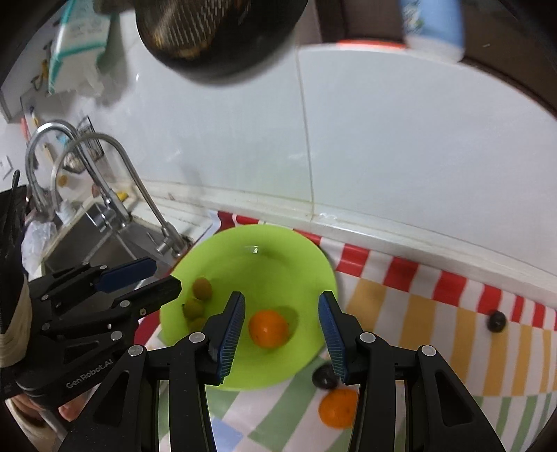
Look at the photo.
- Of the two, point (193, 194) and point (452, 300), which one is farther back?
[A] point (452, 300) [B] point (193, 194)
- B
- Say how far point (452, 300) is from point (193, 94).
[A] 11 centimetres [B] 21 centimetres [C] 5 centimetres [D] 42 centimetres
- D
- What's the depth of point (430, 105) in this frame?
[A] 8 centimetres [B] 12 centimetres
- B
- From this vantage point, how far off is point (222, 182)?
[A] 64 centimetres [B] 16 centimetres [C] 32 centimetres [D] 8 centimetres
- C
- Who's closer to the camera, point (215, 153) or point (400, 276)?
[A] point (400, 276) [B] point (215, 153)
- A
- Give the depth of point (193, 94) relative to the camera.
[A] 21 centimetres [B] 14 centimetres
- A
